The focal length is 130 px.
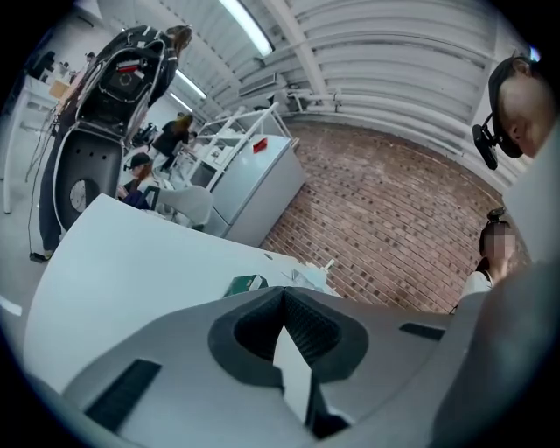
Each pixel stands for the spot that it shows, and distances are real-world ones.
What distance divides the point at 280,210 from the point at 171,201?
101.9 centimetres

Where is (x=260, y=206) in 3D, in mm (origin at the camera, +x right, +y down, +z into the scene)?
(-192, -133, 1166)

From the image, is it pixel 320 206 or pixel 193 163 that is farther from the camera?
pixel 193 163

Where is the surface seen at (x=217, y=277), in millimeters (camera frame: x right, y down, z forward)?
(-174, 152, 322)

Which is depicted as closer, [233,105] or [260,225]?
[260,225]

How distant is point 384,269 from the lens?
90.1cm

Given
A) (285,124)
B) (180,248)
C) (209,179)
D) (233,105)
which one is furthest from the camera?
(233,105)

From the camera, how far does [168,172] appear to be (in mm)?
2085

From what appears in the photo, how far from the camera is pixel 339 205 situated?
1.260 metres

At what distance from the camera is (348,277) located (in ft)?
3.345

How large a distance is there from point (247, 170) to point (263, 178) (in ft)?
0.686

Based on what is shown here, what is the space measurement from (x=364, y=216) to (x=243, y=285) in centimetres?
122.3

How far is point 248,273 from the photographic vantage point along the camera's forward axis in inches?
17.36

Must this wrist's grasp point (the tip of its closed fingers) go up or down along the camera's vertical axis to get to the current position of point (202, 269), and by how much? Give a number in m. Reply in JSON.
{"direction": "down", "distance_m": 0.074}

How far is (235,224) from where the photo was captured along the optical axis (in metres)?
1.064

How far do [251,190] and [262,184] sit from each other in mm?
104

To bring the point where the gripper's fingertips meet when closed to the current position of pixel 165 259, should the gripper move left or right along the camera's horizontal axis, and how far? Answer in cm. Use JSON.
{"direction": "left", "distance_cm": 28.1}

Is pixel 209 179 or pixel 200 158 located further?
pixel 200 158

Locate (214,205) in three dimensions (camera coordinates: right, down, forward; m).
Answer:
(-0.641, -0.159, 1.180)

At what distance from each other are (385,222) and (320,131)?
1.546 metres

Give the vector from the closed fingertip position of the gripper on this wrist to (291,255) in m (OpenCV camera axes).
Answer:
(0.095, 0.299, 1.218)

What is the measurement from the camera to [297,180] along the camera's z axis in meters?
1.345

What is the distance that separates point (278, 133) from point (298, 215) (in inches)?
44.24

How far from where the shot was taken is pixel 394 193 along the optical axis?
102.4cm

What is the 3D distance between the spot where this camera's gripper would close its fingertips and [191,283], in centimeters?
26.4

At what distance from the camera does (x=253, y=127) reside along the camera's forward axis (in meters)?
1.228

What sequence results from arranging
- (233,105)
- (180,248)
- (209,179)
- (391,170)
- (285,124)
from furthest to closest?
(233,105) > (285,124) > (209,179) > (391,170) > (180,248)
